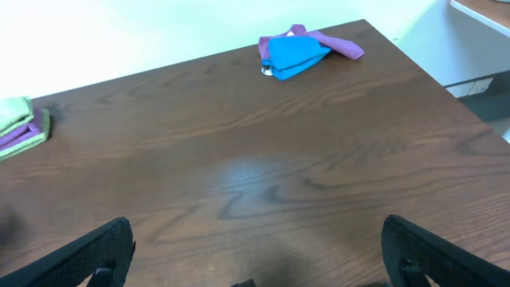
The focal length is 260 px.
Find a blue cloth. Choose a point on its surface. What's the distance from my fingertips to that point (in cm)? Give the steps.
Where the fingertips would meet: at (252, 237), depth ≈ 9.5 cm
Blue cloth: at (296, 51), depth ≈ 69.4 cm
Ahead = object depth − fingertip depth = 69.4 − 9.5 = 59.9 cm
Right of the fingertips ≈ 11.9 cm
Down from the fingertips ≈ -28.0 cm
Straight-line distance = √(ahead² + right² + down²) = √(59.9² + 11.9² + (-28.0)²) = 67.2 cm
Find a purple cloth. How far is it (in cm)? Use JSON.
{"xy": [340, 45], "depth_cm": 70.5}
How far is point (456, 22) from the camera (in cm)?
96.2
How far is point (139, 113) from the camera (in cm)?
70.4
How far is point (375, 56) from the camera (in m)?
0.723
